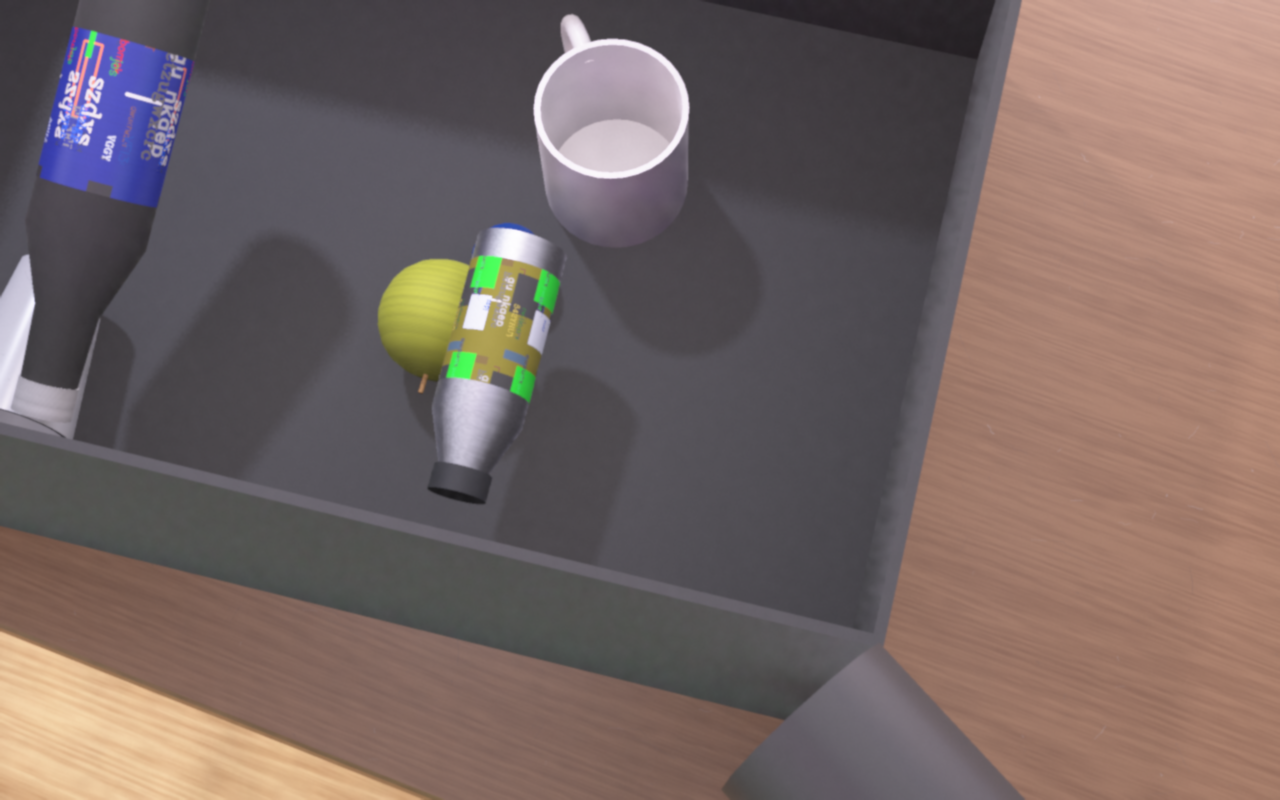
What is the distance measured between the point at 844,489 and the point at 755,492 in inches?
1.86

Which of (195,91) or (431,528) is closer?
(431,528)

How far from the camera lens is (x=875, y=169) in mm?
1080

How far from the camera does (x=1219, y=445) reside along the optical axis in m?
1.03

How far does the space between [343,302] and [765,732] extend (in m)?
0.33

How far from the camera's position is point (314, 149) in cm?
109.0

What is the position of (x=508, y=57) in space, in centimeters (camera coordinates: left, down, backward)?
(7.6, -19.7, -110.6)

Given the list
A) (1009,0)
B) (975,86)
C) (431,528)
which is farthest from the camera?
(975,86)

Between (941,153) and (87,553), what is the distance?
0.52m

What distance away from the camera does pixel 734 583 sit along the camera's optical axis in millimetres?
1005

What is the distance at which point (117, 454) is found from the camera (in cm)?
80.5

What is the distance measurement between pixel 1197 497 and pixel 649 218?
1.075 ft

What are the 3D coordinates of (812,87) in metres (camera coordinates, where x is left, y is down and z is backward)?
(-0.098, -0.178, -1.097)

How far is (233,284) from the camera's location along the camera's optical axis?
106.4 centimetres

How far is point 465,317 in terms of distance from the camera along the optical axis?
3.135 ft

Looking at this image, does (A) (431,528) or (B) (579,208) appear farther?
(B) (579,208)

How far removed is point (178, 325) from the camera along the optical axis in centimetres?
105.7
